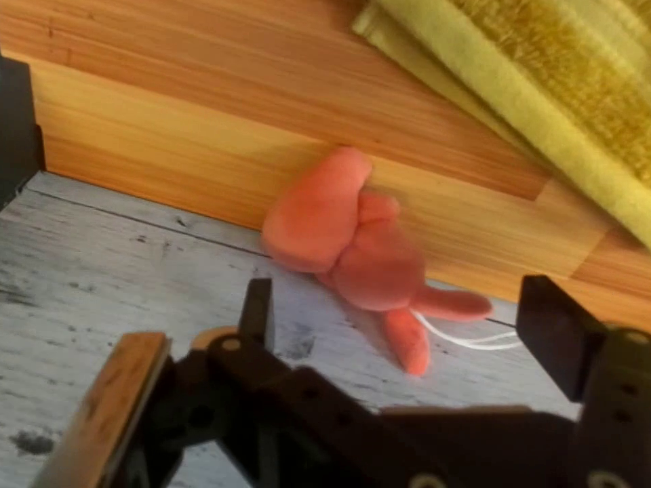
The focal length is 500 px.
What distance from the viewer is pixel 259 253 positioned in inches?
7.86

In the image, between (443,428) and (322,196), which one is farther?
(322,196)

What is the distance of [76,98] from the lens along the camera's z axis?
18.3cm

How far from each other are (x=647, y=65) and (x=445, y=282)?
10.7 centimetres

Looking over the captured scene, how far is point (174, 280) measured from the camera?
18.1 cm

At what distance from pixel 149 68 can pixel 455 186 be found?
11.6 centimetres

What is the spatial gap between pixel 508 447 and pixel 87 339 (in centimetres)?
12.9

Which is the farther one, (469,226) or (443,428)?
(469,226)

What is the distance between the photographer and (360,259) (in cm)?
17.6

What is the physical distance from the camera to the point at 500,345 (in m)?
0.19

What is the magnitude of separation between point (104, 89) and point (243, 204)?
0.214ft

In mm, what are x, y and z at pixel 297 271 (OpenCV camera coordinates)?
(-11, 11, 197)

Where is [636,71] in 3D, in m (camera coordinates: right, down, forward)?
(0.082, -0.045, 0.132)

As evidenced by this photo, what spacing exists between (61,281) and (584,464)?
162mm

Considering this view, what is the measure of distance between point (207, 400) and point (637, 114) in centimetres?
13.4

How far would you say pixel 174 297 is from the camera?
0.575 feet

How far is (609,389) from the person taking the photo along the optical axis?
0.296 feet

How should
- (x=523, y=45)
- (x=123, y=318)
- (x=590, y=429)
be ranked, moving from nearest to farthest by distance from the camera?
1. (x=590, y=429)
2. (x=523, y=45)
3. (x=123, y=318)

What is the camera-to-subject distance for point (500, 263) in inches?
7.87

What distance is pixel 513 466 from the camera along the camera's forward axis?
0.08 metres

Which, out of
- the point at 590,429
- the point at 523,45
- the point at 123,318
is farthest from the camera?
the point at 123,318

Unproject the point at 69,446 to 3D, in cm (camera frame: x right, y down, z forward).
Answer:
(-4.2, 3.3, 8.1)
